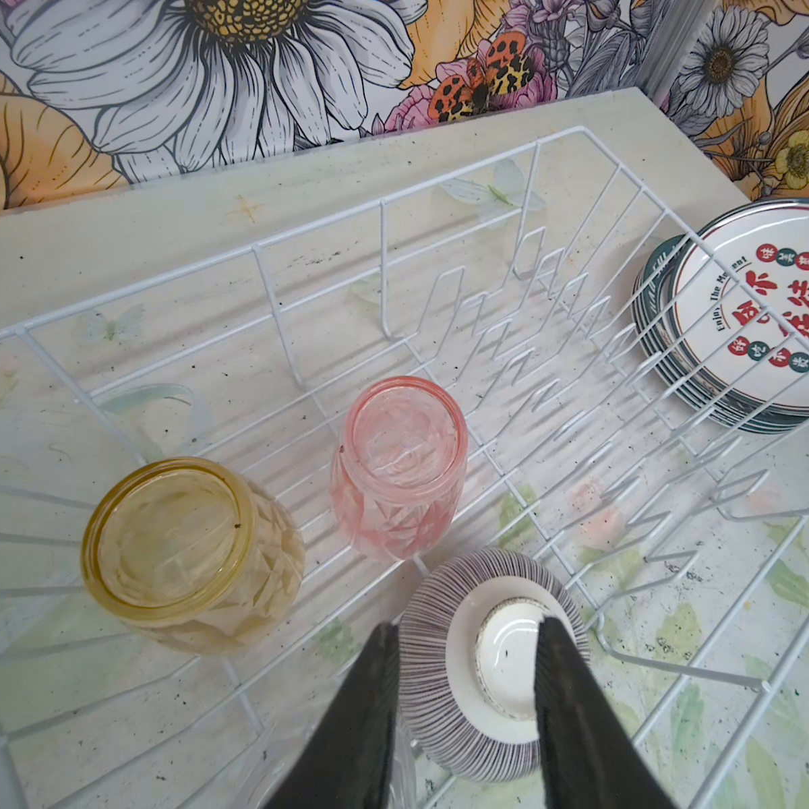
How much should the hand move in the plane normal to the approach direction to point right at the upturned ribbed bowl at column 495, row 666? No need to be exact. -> right 1 cm; down 12 cm
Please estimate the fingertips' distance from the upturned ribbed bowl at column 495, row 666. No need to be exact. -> 14 cm
